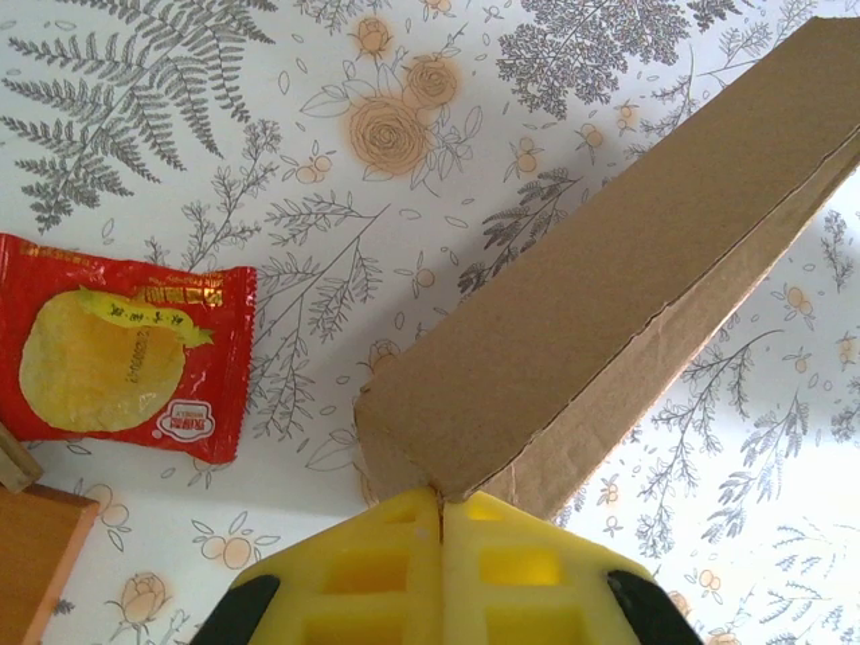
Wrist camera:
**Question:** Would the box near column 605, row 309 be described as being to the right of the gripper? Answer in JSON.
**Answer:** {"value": true}

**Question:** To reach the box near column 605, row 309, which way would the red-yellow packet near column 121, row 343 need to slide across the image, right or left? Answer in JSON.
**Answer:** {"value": "right"}

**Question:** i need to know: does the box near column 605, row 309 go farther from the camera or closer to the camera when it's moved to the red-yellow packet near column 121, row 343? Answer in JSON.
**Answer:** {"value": "farther"}

